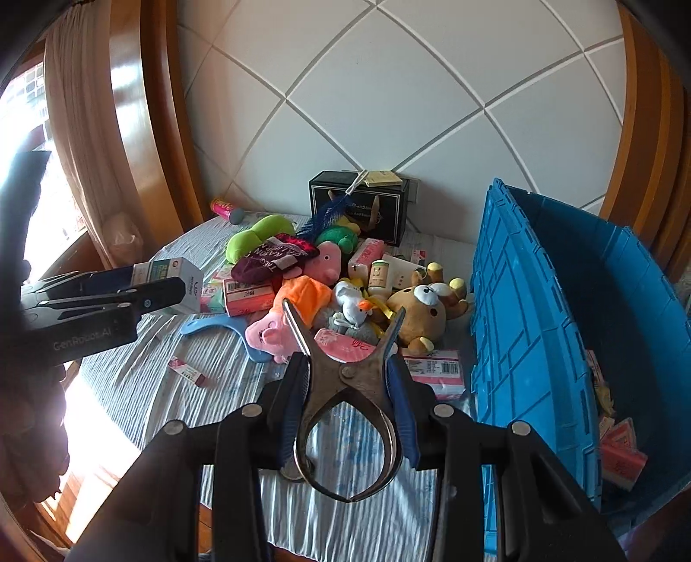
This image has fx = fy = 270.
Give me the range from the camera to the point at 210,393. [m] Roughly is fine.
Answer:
Somewhere near 0.43 m.
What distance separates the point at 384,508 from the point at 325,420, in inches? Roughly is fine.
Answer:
approx 7 in
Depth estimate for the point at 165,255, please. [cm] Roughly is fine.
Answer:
Depth: 75 cm.
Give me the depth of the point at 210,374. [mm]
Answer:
Estimated at 464 mm.
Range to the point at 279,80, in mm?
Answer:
597 mm, roughly.
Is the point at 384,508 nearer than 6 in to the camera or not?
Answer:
no
